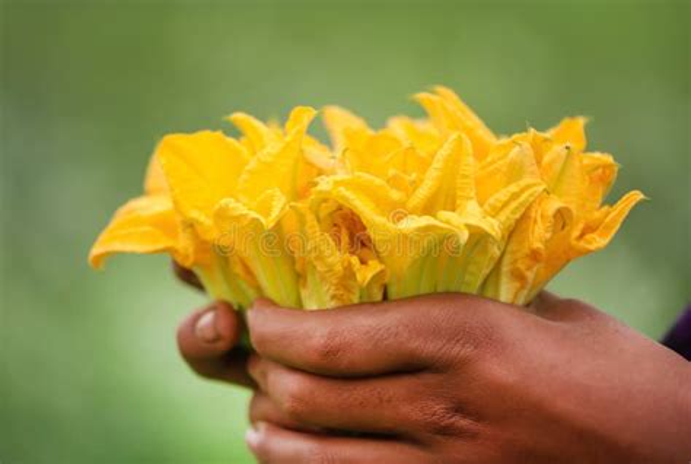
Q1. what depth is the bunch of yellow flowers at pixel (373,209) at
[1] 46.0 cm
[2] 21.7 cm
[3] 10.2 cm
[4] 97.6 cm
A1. [1]

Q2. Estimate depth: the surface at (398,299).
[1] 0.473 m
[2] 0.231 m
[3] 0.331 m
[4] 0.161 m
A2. [1]

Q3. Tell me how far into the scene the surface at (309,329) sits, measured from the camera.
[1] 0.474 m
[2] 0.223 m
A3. [1]

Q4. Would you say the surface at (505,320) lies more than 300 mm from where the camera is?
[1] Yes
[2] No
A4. [1]

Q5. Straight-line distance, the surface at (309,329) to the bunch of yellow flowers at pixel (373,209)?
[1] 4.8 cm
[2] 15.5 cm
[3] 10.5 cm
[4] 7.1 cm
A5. [1]

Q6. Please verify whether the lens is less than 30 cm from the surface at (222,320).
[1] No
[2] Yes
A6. [1]

